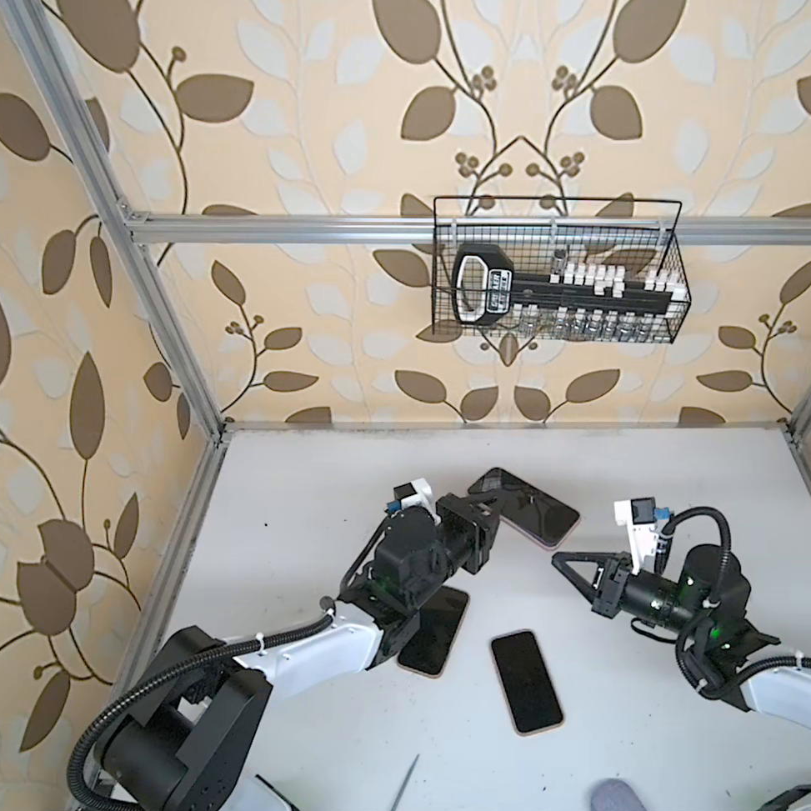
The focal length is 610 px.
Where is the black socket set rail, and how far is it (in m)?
(487, 288), 0.851 m
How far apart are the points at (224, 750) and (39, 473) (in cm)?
54.2
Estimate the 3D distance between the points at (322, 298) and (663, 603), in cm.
73.6
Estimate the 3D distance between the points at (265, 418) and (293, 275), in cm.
34.8
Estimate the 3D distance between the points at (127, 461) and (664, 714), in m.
0.90
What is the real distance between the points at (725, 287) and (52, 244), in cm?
99.7
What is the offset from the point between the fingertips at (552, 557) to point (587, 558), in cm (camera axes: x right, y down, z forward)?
3.9, -0.3, -3.5
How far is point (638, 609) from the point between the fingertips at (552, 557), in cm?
12.8
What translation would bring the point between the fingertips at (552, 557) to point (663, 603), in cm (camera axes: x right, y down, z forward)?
12.1, 4.7, -7.3
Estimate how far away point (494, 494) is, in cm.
81.3
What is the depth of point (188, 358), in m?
1.13
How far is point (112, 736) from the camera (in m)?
0.46
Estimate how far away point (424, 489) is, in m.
0.81
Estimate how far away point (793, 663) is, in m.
0.58
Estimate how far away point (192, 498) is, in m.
1.18
